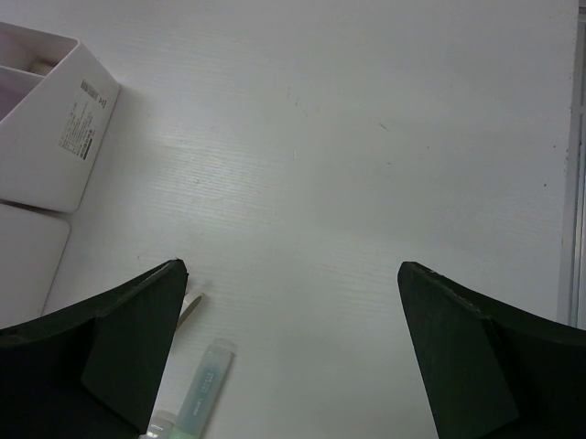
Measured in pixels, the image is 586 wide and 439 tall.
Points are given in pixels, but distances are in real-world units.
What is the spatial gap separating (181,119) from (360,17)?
211 mm

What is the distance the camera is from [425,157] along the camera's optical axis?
0.346 meters

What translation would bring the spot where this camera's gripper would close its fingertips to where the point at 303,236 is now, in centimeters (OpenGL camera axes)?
(1.3, 0.4, -18.9)

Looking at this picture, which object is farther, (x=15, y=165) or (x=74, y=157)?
(x=74, y=157)

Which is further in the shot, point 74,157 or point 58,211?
point 58,211

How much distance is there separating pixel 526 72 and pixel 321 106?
0.208 meters

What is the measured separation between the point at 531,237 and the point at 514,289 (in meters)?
0.052

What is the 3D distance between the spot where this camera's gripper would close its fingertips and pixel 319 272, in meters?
0.187

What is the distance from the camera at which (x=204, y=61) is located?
36.8 cm

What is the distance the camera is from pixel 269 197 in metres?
0.344

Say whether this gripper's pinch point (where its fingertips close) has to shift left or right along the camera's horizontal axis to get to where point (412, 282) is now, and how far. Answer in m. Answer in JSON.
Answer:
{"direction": "right", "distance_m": 0.045}

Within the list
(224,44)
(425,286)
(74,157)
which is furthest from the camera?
(224,44)

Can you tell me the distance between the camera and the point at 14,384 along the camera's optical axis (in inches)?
2.36

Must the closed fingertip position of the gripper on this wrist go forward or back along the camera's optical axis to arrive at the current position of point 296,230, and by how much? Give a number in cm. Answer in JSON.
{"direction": "forward", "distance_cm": 19.0}

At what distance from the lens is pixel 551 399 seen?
0.061 metres

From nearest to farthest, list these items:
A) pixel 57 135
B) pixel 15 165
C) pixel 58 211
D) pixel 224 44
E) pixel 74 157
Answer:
pixel 15 165 → pixel 57 135 → pixel 74 157 → pixel 58 211 → pixel 224 44

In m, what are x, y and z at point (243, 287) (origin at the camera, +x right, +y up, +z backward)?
(-0.043, -0.064, -0.332)

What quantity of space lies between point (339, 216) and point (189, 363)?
0.191m

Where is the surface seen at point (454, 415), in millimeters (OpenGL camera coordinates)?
(45, -54, -97)

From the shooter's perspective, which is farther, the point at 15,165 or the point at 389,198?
the point at 389,198

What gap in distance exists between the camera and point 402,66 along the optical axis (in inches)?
14.21

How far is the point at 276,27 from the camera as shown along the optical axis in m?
0.371

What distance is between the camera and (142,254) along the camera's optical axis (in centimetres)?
33.9

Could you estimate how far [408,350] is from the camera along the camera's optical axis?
0.319 m

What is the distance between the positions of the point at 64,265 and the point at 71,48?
19.6 centimetres

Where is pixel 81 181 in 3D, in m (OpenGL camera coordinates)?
(-0.199, 0.035, -0.341)

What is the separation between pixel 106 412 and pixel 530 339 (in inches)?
3.80
